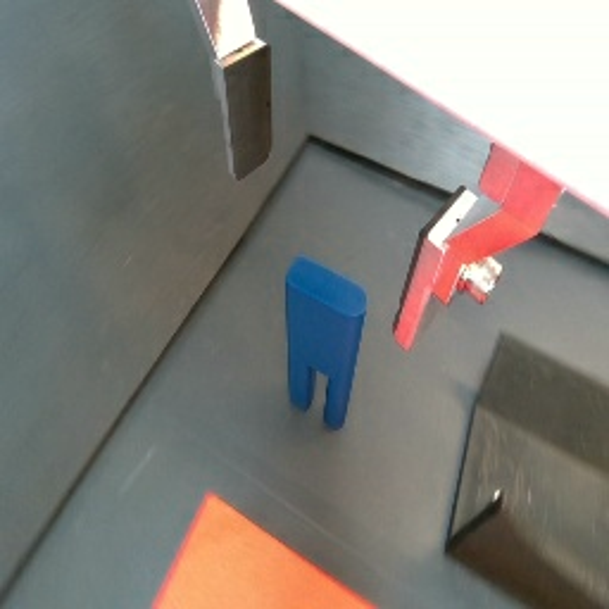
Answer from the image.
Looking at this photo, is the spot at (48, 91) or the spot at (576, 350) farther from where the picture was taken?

The spot at (576, 350).

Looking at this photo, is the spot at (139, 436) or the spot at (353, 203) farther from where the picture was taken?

The spot at (353, 203).

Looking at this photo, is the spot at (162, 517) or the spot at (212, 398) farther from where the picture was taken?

The spot at (212, 398).

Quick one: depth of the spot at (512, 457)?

23.3 cm.

